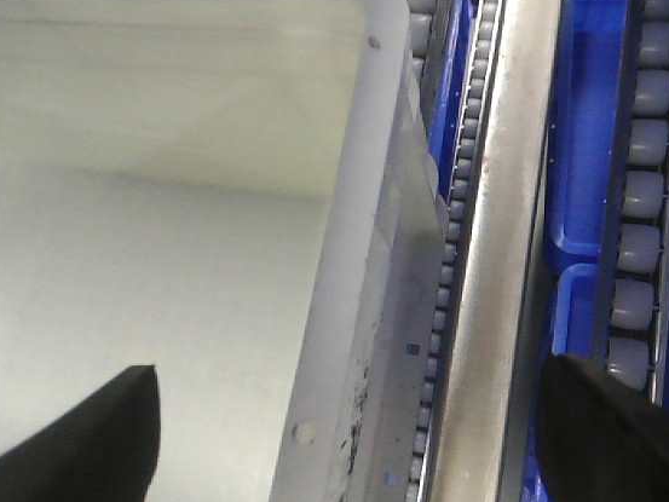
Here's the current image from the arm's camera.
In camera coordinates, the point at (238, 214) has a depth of 0.416 m.
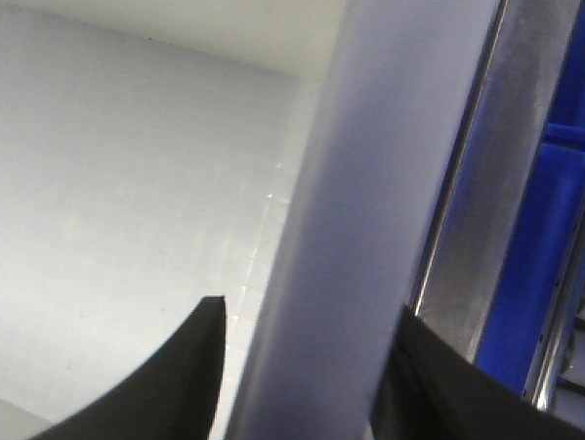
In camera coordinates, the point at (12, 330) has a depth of 0.323 m.
